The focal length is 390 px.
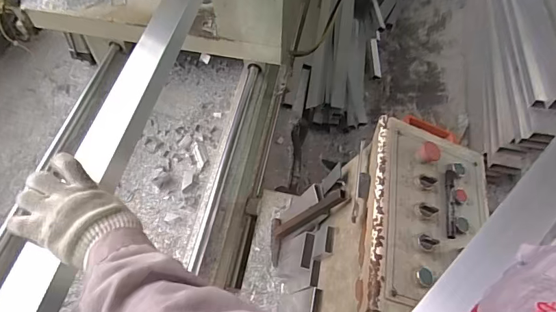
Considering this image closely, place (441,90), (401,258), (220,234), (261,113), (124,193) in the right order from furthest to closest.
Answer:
(441,90), (261,113), (124,193), (220,234), (401,258)

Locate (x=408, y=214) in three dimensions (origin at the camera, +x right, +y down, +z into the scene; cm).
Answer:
(21.2, 9.5, 63.7)

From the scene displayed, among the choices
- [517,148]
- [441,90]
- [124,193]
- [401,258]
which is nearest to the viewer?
[401,258]

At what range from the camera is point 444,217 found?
654 millimetres

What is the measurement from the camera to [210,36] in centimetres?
111.6

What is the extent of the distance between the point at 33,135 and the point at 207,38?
1.011 metres

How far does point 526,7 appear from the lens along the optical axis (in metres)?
1.513

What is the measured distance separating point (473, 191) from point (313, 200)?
33.4 cm

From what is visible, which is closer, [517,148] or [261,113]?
[261,113]

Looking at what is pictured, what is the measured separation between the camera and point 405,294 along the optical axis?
56.8 cm

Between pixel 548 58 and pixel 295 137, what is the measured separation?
999mm

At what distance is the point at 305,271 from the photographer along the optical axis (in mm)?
840

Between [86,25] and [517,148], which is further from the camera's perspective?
[517,148]

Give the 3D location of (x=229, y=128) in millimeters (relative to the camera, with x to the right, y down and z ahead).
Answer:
(-134, -75, 1084)

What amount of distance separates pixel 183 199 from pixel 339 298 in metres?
0.531

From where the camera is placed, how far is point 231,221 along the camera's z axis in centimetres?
98.8

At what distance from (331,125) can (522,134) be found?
2.163 feet

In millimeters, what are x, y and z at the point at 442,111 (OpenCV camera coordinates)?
(748, -204, 1777)

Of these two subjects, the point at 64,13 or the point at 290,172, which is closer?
the point at 64,13

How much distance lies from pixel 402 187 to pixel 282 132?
2.668ft

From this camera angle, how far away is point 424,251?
610 millimetres

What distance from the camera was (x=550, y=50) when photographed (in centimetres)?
148.5

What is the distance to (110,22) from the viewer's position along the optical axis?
1125 millimetres
